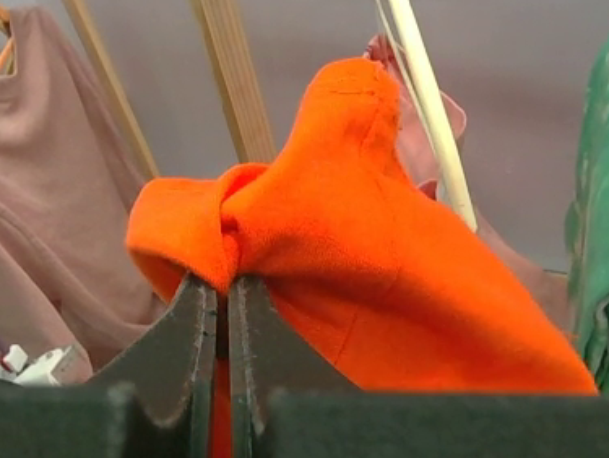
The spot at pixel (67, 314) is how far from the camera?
I'd say 0.672 m.
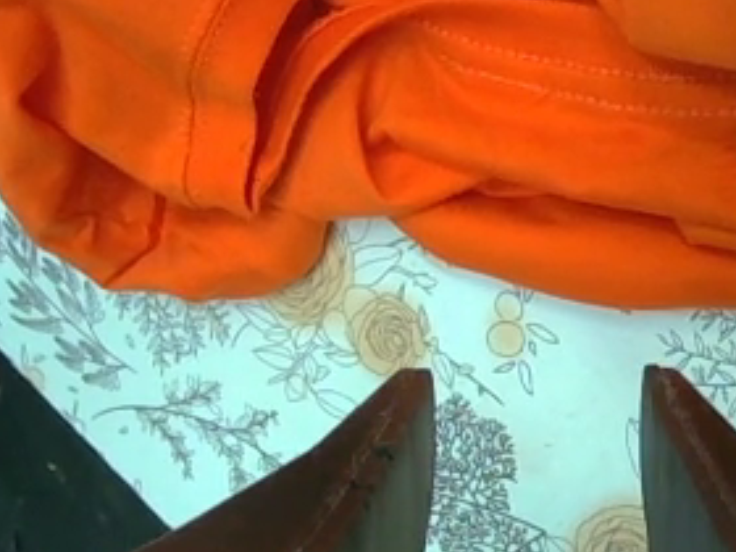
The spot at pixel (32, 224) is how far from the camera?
I'd say 0.337 m.
